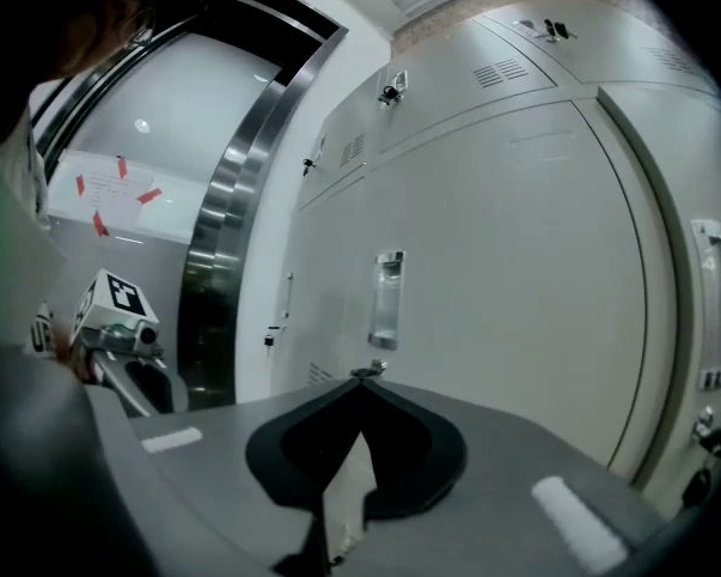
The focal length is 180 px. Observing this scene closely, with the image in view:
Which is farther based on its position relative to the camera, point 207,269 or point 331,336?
point 207,269

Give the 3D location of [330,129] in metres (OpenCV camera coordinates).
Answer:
(-0.097, -0.494, 0.457)

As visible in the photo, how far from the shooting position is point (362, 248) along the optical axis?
24.4 cm

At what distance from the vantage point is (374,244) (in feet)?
0.747

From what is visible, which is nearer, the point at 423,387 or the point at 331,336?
the point at 423,387

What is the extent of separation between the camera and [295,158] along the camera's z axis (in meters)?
0.513

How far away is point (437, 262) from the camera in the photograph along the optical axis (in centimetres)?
16.1

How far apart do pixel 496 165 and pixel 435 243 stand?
97mm

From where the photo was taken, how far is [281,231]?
1.621 ft

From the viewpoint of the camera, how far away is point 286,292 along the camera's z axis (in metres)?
0.429

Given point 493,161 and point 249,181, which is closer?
point 493,161

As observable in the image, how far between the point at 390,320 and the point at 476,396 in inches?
4.30

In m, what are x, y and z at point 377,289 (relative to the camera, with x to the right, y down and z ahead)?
(0.020, 0.001, 0.212)

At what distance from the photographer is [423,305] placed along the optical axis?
0.539 ft

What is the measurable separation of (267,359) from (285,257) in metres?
0.288

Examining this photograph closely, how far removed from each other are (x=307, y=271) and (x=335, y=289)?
113mm

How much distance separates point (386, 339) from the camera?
189mm

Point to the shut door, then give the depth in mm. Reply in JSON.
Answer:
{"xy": [487, 262], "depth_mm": 127}
